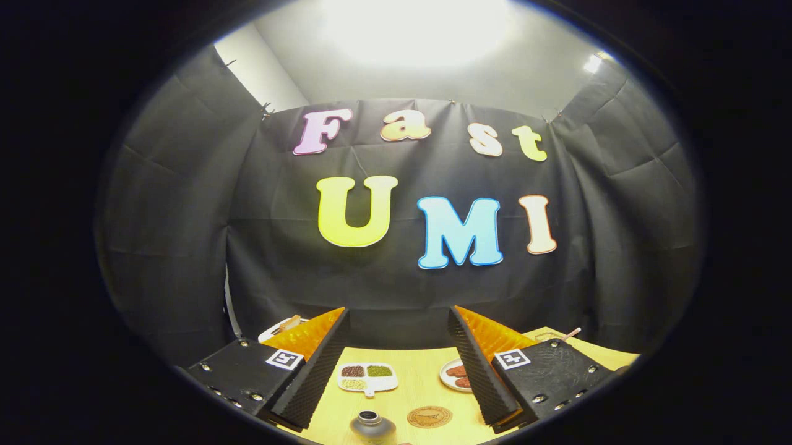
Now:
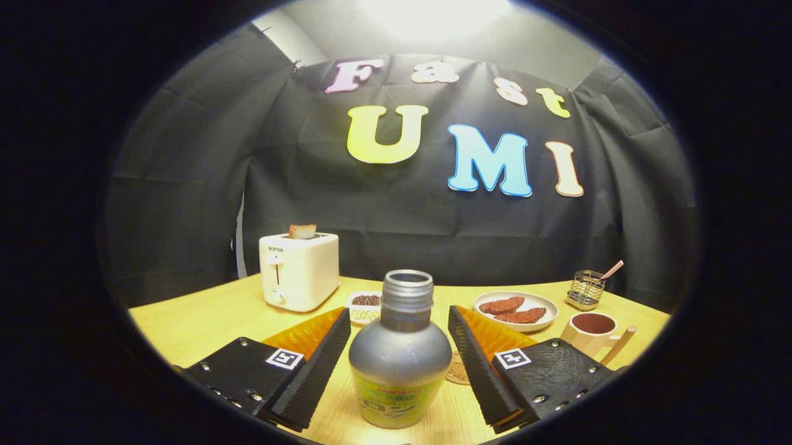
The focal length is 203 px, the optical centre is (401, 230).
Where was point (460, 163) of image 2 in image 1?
[429, 241]
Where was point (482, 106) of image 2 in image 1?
[454, 166]
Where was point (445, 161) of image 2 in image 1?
[416, 239]
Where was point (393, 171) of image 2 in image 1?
[365, 252]
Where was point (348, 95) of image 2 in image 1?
[316, 159]
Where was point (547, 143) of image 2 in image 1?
[520, 199]
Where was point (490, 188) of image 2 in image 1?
[460, 262]
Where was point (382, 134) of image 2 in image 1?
[352, 213]
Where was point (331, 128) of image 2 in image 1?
[301, 203]
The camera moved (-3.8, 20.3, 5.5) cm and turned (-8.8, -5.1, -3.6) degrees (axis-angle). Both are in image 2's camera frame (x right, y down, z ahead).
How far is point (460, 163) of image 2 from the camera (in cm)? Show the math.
Match in image 1: (429, 241)
Lens distortion: too large to triangulate
Depth ≈ 64.0 cm
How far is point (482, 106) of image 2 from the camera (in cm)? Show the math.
Match in image 1: (454, 166)
Lens distortion: too large to triangulate
Depth ≈ 65.3 cm
